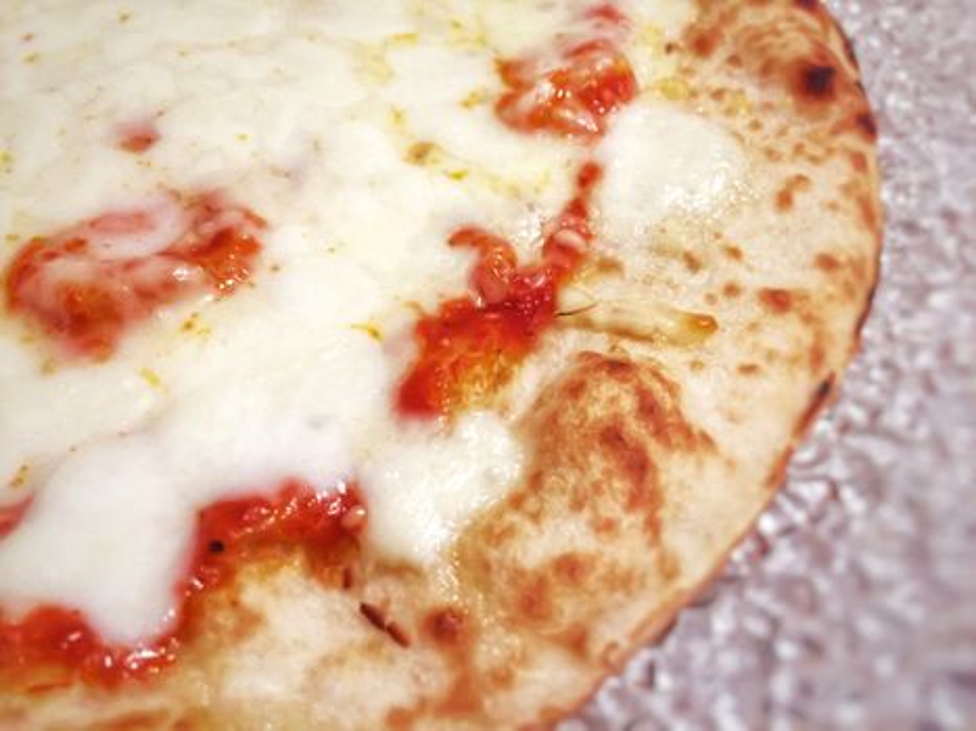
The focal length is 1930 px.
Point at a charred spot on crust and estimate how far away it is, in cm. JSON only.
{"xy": [816, 404], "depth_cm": 36.7}
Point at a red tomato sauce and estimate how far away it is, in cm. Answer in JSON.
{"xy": [494, 312], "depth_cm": 38.4}
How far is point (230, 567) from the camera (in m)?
0.35
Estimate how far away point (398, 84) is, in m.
0.42
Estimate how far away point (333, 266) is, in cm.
38.7
